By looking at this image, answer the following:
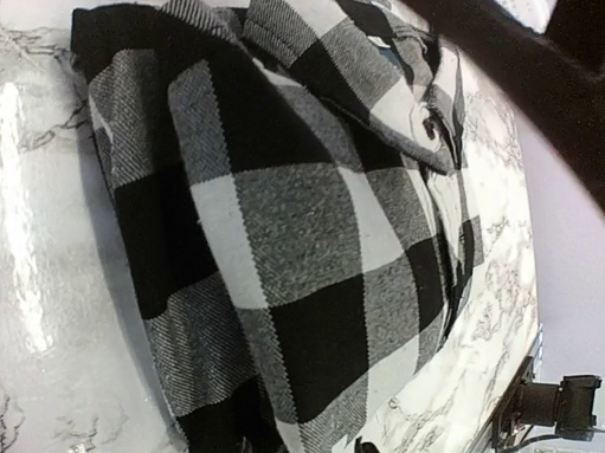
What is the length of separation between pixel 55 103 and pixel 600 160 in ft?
0.485

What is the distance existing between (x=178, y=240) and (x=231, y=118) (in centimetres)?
4.2

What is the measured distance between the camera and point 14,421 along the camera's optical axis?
0.092 metres

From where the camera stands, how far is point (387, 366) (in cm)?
13.8

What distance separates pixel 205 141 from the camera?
96 mm

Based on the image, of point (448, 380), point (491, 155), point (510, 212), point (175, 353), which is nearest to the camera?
point (175, 353)

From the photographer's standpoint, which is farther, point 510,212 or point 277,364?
point 510,212

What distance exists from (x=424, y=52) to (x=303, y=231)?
0.163 metres

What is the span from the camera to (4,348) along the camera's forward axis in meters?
0.095

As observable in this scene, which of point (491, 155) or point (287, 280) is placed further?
point (491, 155)

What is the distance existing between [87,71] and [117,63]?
0.013 meters

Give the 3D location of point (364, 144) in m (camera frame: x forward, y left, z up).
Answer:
(0.158, -0.025, 0.033)

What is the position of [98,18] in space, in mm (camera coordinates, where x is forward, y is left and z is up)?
(106, 65, 68)

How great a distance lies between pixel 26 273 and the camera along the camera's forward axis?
0.104m

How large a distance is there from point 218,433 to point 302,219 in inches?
3.20

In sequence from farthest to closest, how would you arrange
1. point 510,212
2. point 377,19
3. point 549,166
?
point 549,166
point 510,212
point 377,19

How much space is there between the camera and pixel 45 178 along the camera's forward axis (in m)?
0.111

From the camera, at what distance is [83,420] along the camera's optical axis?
10.9 centimetres

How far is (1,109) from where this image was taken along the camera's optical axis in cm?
10.1

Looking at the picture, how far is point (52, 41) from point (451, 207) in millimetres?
209

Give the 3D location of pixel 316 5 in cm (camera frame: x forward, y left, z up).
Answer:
(13.9, -0.6, 8.6)

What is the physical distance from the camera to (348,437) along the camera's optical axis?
12.2cm
